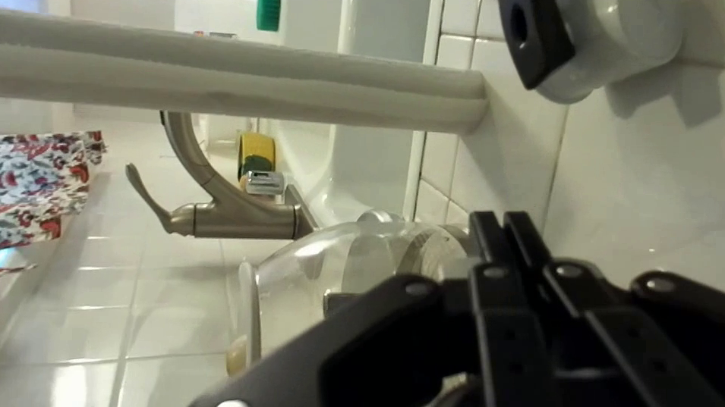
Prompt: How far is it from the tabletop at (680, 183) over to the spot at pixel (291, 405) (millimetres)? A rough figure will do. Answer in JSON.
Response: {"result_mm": 178}

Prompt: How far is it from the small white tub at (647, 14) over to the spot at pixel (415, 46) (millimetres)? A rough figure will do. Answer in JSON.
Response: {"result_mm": 658}

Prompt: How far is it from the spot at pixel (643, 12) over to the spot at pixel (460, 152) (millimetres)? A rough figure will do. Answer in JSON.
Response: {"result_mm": 197}

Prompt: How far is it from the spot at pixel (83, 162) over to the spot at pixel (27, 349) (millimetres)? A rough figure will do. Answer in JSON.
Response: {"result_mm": 459}

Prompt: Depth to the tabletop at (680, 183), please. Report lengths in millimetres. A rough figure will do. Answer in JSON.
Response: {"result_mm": 203}

